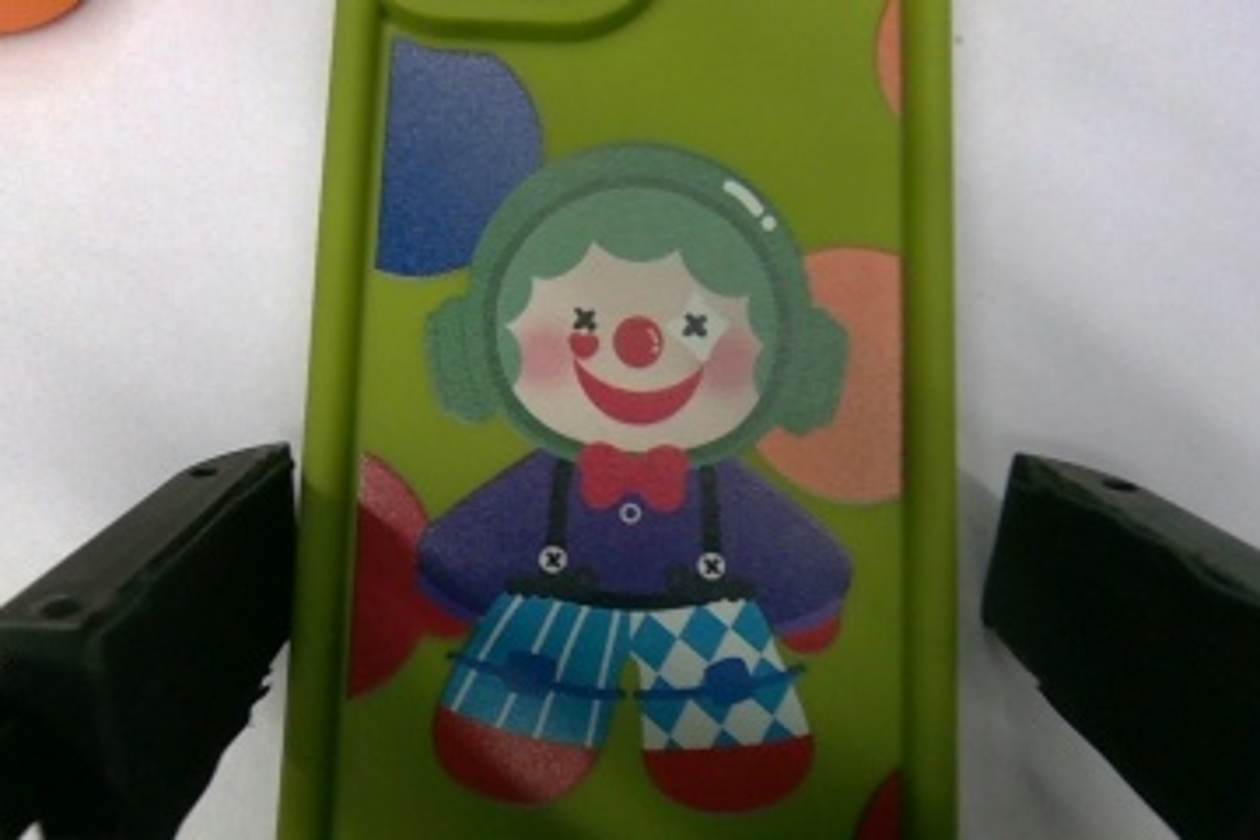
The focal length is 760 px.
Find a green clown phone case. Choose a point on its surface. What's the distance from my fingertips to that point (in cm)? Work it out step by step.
Where the fingertips would meet: at (627, 464), depth ≈ 11.2 cm
Green clown phone case: at (631, 435), depth ≈ 8.6 cm
Forward = object depth - fingertip depth = 8.6 - 11.2 = -2.6 cm
Right of the fingertips ≈ -0.2 cm
Down from the fingertips ≈ -0.5 cm
Distance = √(forward² + right² + down²) = √((-2.6)² + (-0.2)² + (-0.5)²) = 2.7 cm
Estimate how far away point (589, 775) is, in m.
0.083
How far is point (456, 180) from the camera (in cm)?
9.0
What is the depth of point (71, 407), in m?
0.099
